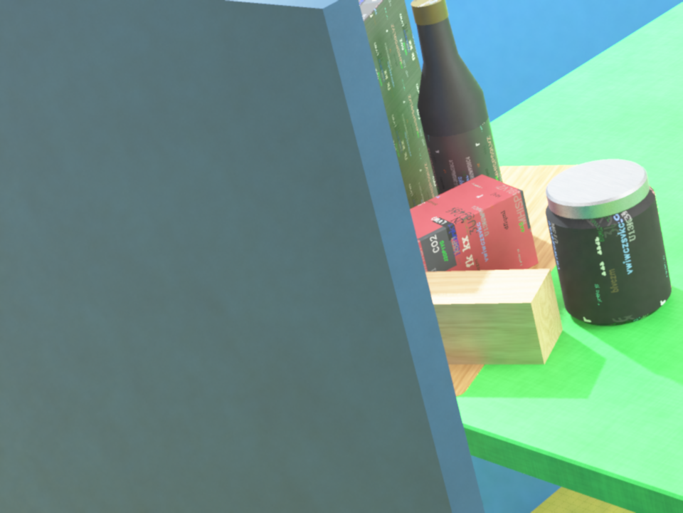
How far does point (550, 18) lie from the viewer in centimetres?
228.6

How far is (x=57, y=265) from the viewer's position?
3.213 feet

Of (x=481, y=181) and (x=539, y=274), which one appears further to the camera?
(x=481, y=181)

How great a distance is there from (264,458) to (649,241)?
19.48 inches

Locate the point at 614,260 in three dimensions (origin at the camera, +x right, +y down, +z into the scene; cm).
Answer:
(21.3, 0.3, 128.4)

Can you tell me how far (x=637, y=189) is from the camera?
127.4 cm

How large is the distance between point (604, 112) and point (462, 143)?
0.315 meters

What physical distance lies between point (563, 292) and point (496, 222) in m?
0.103

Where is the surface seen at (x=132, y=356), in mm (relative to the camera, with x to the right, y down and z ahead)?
(-122, 59, 964)

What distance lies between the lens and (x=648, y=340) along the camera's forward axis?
1.283 meters

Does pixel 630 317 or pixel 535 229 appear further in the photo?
pixel 535 229

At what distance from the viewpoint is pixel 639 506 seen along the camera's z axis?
1.131 meters

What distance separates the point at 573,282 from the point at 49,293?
1.556 feet

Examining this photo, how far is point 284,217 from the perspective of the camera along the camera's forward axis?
0.777m

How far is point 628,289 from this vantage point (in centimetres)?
129.5

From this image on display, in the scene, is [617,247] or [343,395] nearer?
[343,395]

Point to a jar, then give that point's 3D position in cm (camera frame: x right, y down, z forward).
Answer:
(607,242), at (20.7, -1.1, 127.7)

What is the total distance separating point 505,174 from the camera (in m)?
1.630
